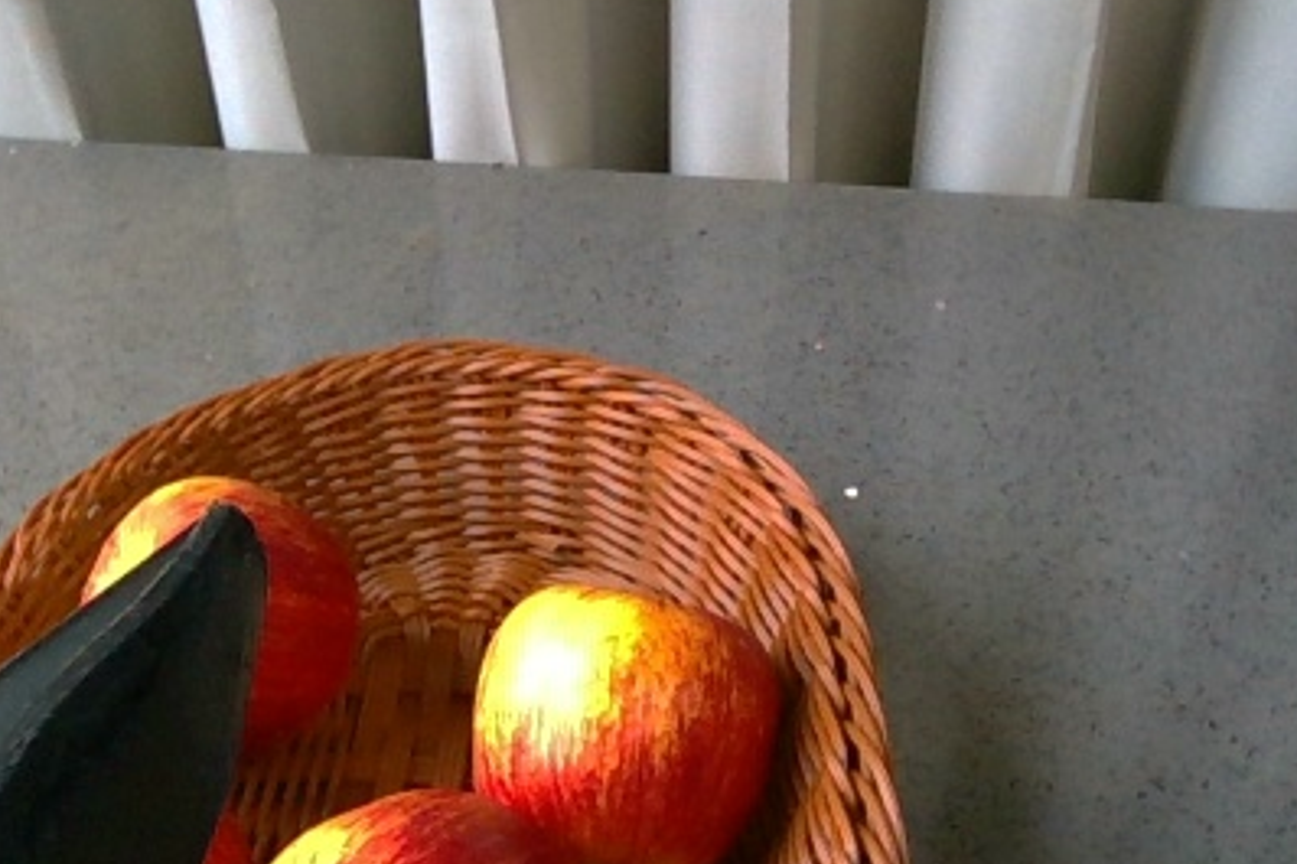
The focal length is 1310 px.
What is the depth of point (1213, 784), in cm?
37.1
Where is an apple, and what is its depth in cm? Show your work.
Location: (630, 709)
Endpoints: (477, 699), (769, 766)
Apparent span = √((769 - 477)² + (766 - 699)²) = 300 px
Actual span ≈ 7.1 cm
Depth = focal length × actual span / apparent span = 1310 × 7.1 / 300 = 31.0 cm
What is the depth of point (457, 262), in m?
0.619
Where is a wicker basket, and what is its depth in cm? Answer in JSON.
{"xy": [483, 471], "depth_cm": 43.0}
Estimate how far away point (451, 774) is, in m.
0.357
